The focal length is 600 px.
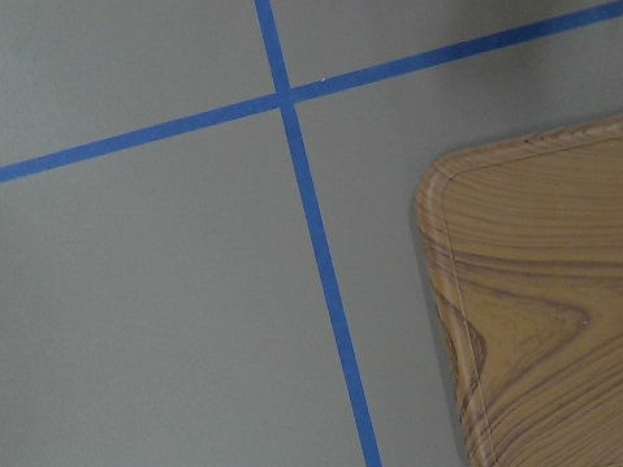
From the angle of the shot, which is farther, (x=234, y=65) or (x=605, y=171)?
(x=234, y=65)

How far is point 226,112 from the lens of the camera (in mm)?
403

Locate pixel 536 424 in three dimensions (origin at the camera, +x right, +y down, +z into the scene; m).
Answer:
(0.137, 0.117, 0.366)

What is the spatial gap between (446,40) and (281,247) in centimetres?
17.1

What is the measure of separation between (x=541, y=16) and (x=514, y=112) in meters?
0.064

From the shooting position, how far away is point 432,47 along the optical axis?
1.300 ft

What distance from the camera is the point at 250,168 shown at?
1.314 ft

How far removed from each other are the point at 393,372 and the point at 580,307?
12.1cm

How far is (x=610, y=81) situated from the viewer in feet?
1.272

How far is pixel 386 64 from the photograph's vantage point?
0.398 meters

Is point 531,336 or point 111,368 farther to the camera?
point 111,368

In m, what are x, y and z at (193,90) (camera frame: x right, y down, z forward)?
(-0.079, -0.095, 0.405)

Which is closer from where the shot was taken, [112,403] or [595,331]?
[595,331]

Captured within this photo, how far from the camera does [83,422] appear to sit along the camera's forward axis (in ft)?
1.311

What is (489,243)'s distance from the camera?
14.67 inches

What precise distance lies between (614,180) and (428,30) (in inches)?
5.85

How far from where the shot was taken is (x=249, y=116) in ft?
1.319

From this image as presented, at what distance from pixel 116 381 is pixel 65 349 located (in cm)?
4.1

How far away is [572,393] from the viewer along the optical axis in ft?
1.198

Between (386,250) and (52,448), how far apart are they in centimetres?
26.1

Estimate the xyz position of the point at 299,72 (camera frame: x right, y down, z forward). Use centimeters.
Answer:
(-0.8, -10.6, 40.1)
